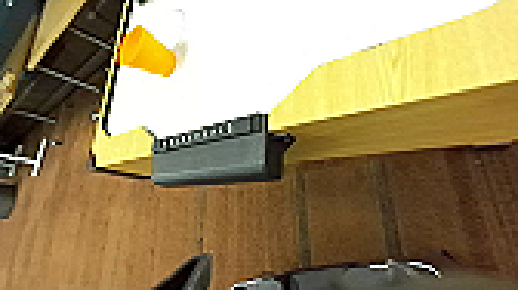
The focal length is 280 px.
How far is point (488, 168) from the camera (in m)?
0.78
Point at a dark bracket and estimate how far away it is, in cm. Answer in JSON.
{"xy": [211, 149], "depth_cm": 34.7}
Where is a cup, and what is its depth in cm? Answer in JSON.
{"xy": [149, 50], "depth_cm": 46.1}
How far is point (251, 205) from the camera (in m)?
1.28
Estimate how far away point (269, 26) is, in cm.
36.4
